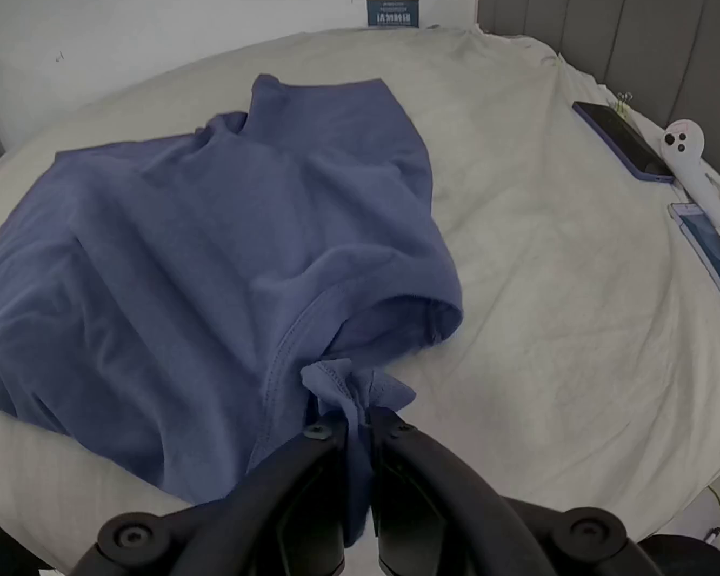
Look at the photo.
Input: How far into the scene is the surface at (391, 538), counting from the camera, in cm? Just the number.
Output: 7.6
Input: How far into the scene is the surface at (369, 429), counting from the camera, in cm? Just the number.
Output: 9.1
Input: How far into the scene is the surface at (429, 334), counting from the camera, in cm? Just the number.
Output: 14.6
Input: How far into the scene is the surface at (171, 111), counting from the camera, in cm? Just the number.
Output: 36.9
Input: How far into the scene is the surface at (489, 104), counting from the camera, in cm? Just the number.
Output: 29.3
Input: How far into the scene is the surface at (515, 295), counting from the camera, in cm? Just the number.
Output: 15.8
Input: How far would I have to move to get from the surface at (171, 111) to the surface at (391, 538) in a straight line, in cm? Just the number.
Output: 55.0
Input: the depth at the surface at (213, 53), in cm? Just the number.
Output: 77.6
